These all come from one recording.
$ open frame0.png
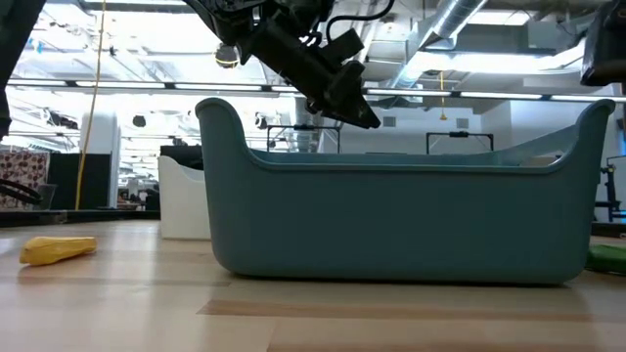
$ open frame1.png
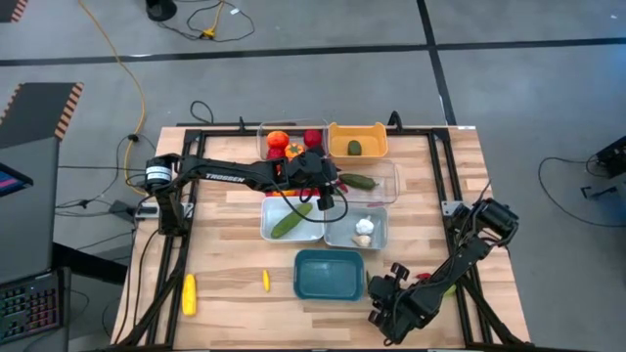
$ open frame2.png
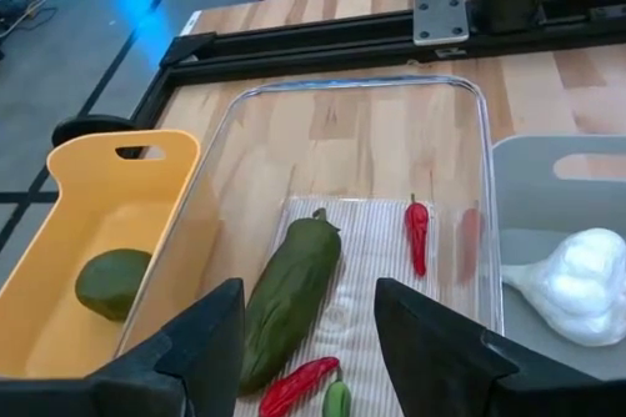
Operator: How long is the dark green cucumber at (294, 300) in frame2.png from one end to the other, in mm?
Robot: 124
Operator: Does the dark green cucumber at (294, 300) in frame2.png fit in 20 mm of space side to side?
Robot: No.
